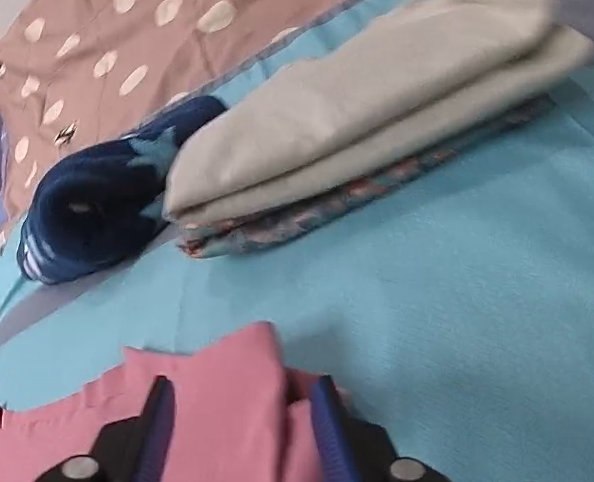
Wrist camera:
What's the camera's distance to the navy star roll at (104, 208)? 322mm.
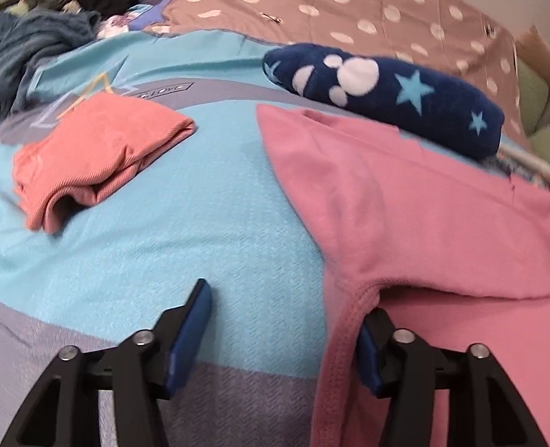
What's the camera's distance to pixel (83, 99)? 384mm.
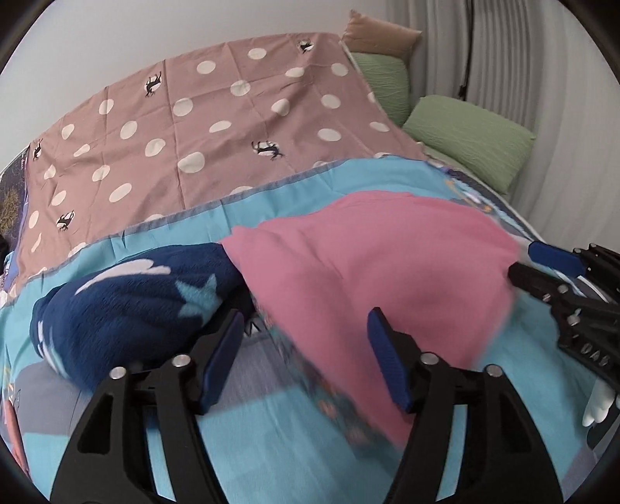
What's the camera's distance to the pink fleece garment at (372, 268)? 161mm.
